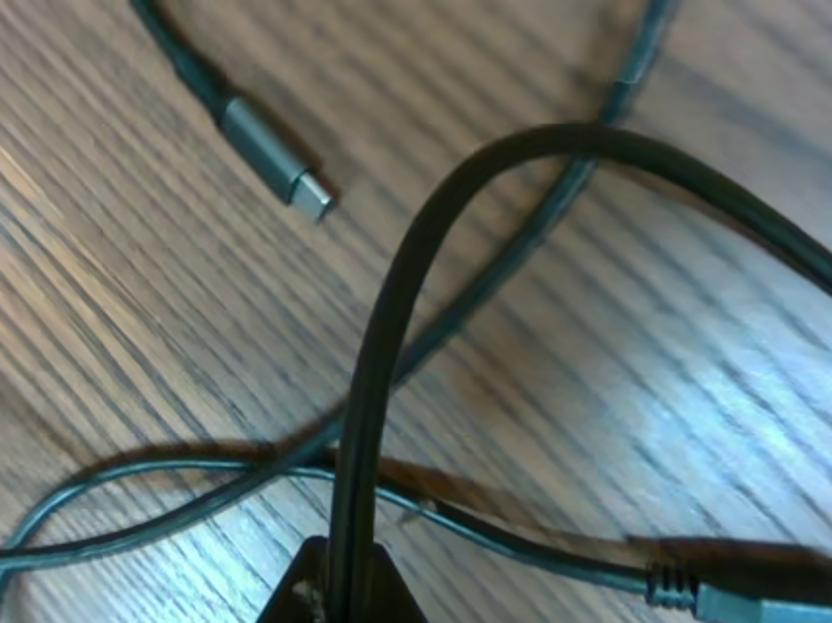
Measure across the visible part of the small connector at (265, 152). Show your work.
Real size ≈ 2.9 cm
Edge pixels: (225, 110), (323, 211)
Size in the image = √((323 - 225)² + (211 - 110)²) = 141 px
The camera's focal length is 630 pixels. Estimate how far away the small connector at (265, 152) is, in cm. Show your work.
Depth = focal length · real size / size in the image = 630 · 2.9 / 141 = 13.0 cm
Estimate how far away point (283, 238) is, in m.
0.135
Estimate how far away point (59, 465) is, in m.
0.156
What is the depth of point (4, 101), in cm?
14.8
